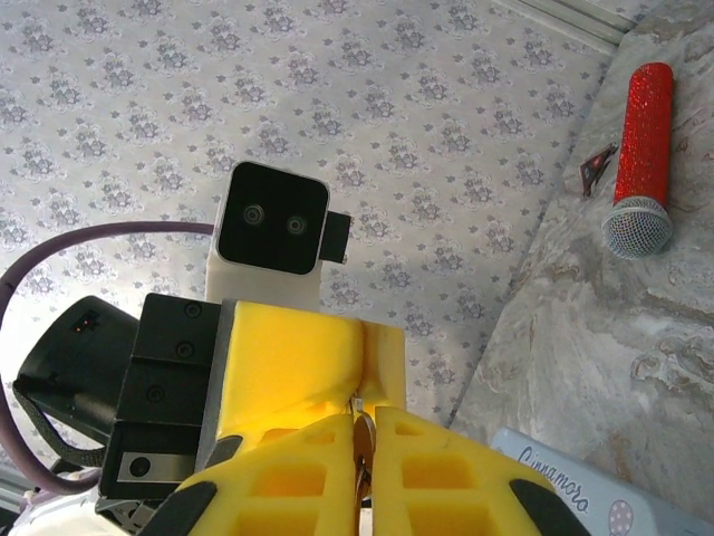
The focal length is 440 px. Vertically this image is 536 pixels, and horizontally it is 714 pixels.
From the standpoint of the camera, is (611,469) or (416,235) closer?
(611,469)

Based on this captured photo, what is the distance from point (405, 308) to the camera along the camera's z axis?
2.278 feet

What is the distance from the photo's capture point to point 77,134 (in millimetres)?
673

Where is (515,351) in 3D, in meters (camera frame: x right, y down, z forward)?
(0.200, 0.105, 0.552)

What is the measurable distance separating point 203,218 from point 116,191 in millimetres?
143

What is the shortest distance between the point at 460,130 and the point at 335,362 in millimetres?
652

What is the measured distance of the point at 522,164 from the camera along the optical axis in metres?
0.686

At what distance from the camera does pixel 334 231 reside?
0.193 meters

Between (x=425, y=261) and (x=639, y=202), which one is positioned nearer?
(x=639, y=202)

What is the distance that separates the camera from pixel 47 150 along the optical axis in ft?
2.208

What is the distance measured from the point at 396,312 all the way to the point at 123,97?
1.779ft

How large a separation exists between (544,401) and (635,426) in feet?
0.415

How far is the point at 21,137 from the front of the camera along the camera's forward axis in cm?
67.1

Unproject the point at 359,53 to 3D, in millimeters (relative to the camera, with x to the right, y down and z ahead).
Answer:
(2, -334, 672)

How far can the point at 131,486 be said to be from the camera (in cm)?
14.1

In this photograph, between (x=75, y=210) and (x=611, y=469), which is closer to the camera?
(x=611, y=469)

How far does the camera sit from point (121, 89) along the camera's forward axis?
670mm

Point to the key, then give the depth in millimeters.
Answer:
[359, 427], 84 millimeters
